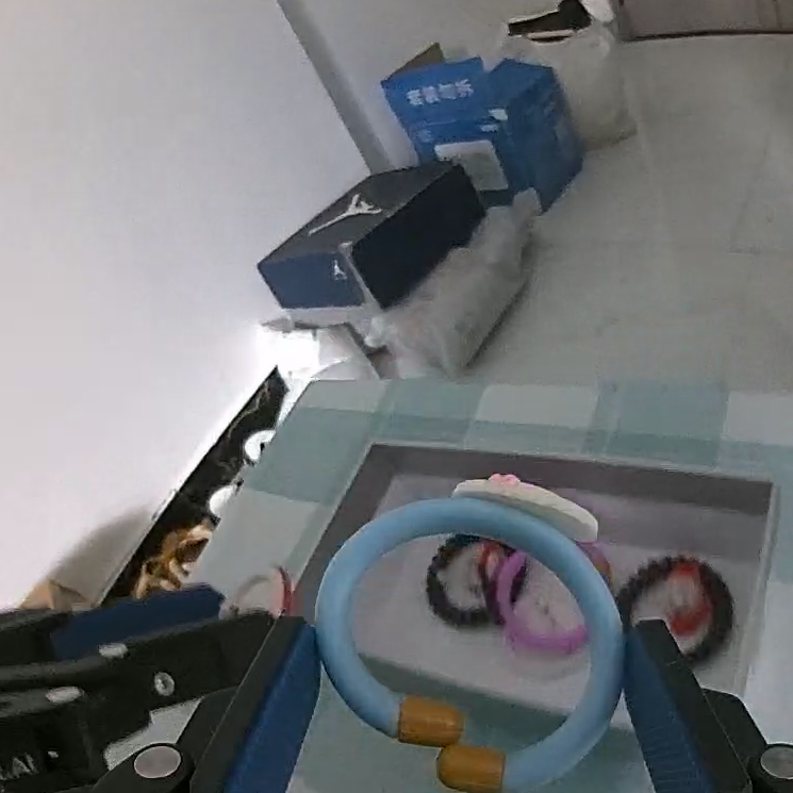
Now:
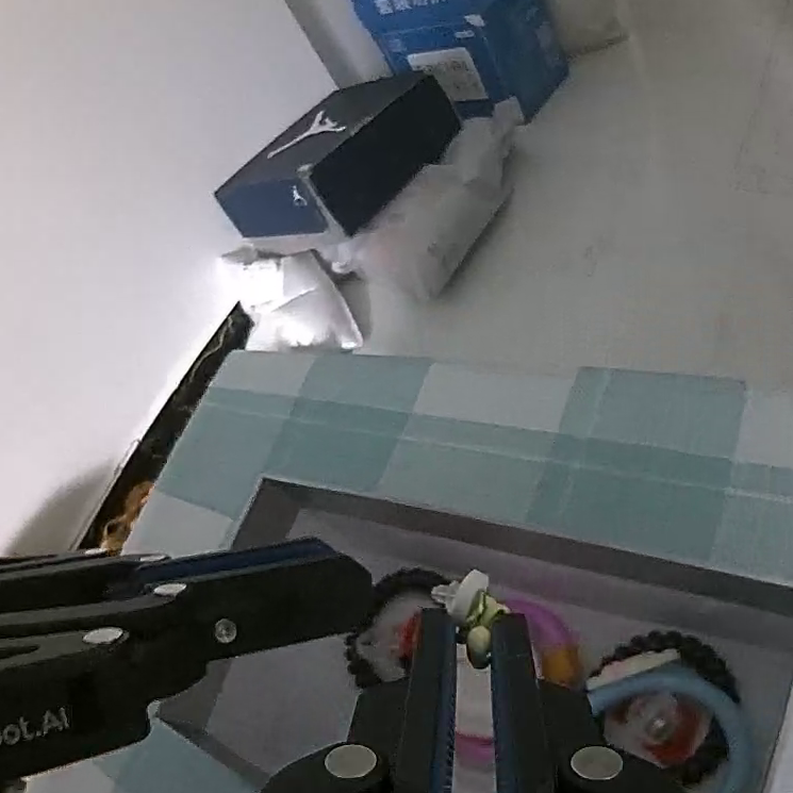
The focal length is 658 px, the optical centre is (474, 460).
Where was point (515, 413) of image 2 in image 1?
[556, 416]
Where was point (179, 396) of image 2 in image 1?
[217, 452]
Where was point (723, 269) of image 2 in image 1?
[723, 342]
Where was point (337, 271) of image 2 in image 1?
[369, 345]
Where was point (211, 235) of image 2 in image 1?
[252, 305]
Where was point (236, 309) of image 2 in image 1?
[273, 375]
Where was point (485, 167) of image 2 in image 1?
[507, 251]
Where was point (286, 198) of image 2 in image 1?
[327, 272]
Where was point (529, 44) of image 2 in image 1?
[547, 137]
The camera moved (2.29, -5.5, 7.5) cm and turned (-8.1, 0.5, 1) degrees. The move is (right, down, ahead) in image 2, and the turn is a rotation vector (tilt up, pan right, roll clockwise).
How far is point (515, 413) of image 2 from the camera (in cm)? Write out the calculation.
Match in image 1: (556, 416)
Lens distortion: small
With the camera's turn undone = (556, 416) rotated by (8.1, -0.5, -1) degrees = (550, 320)
Disparity in y = 320 - 413 = -93 px
Pixels from centre = 320 - 460 = -140 px
Depth = (focal length * move down - pixels from centre * move ahead) / disparity = (658 * (-5.5) - (-140) * 7.5) / (-93) = (-3619 - (-1050)) / (-93) = -2569 / (-93) = 27.6 cm
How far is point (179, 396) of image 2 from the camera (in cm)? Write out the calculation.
Match in image 1: (217, 452)
Lens distortion: too large to triangulate
Estimated depth ≈ 102.9 cm
